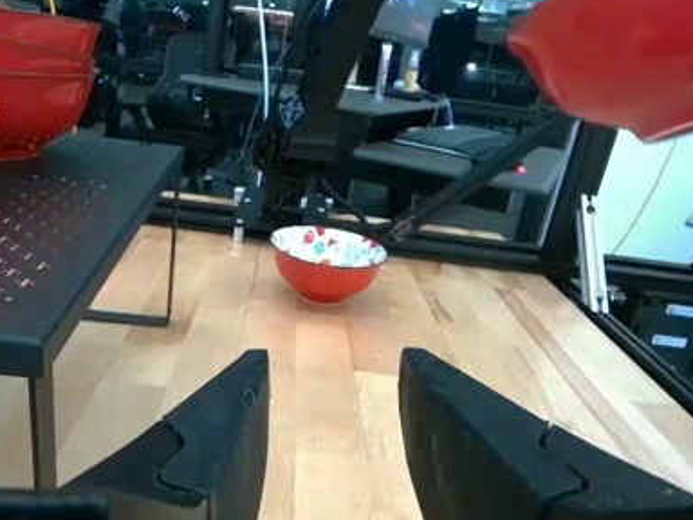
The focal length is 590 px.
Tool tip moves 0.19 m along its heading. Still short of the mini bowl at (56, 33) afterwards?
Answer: yes
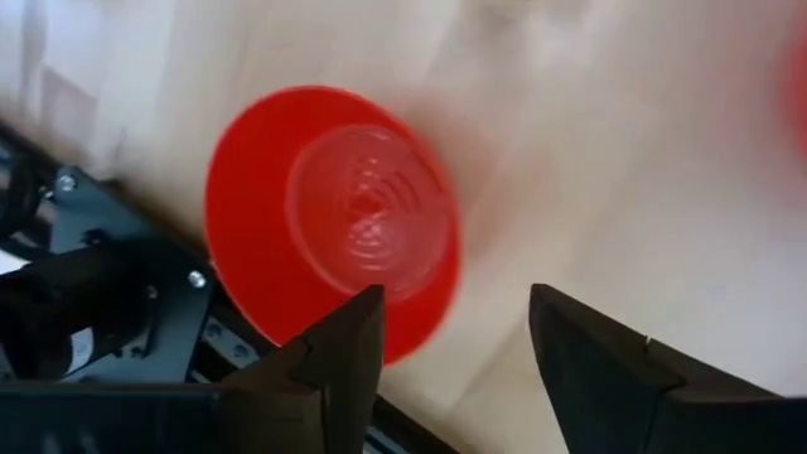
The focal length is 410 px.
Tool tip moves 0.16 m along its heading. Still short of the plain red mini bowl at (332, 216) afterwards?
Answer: no
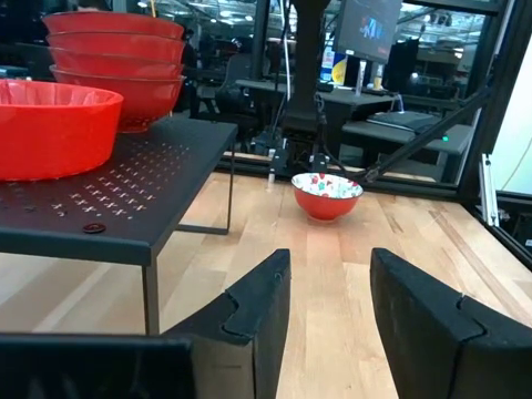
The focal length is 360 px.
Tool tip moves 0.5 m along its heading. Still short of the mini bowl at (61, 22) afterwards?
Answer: no
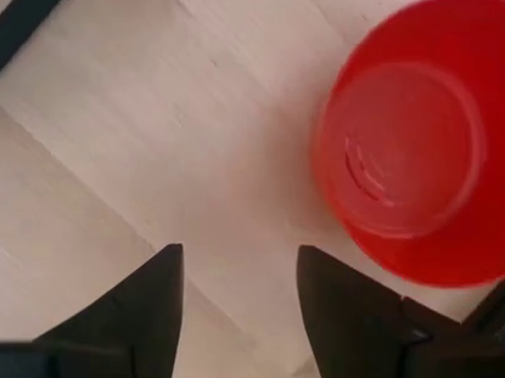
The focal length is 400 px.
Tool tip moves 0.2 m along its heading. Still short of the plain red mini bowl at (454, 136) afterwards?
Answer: no
